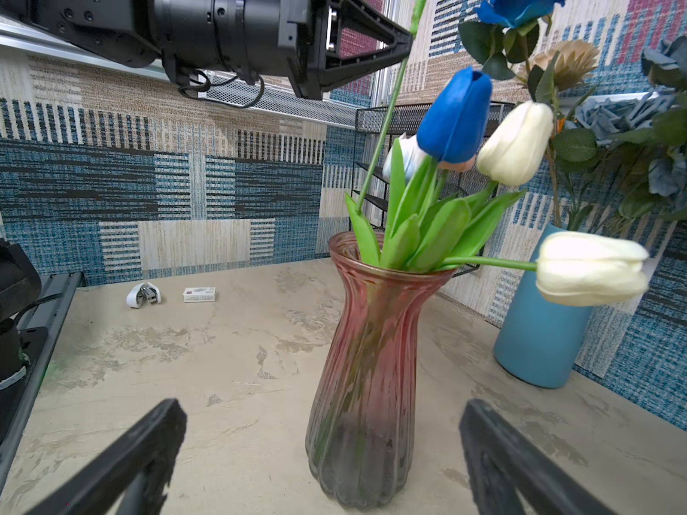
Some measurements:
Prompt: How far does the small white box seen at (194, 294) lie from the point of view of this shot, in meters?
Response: 0.561 m.

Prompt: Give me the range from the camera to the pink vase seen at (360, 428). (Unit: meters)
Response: 0.240 m.

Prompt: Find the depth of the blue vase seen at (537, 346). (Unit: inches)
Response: 16.2 in.

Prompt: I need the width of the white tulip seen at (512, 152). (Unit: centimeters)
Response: 3.0 cm.

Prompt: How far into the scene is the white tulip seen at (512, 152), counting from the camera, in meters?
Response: 0.169 m.

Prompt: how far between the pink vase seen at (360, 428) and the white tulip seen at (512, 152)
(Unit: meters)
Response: 0.218 m.

